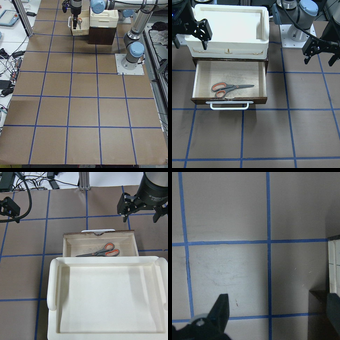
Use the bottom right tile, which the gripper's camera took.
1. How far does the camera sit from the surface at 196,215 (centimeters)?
46.3 cm
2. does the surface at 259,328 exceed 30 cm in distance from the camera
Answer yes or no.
yes
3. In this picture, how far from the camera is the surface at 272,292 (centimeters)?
50.0 cm
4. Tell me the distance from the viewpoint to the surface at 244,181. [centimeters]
45.3 cm
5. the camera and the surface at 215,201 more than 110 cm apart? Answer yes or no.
no
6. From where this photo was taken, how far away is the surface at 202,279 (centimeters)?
49.0 cm
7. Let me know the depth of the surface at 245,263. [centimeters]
48.6 cm
